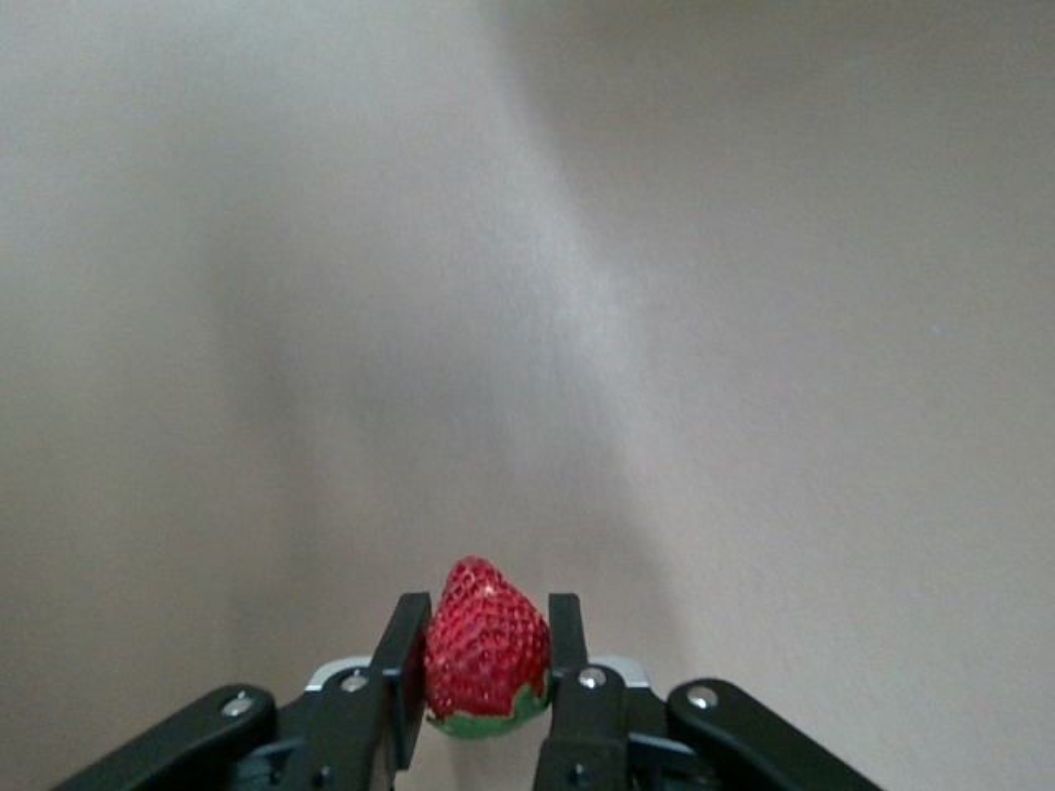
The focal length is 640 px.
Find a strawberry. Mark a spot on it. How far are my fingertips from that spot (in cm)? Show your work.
Where the fingertips would meet: pixel (489, 630), depth ≈ 16.4 cm
Strawberry: pixel (488, 635), depth ≈ 13.0 cm
Ahead = object depth - fingertip depth = 13.0 - 16.4 = -3.4 cm
Right of the fingertips ≈ 0.2 cm
Down from the fingertips ≈ -1.1 cm
Distance = √(ahead² + right² + down²) = √((-3.4)² + 0.2² + (-1.1)²) = 3.6 cm
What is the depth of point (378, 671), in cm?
12.3
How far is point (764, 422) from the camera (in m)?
0.198
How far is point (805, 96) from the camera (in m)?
0.230
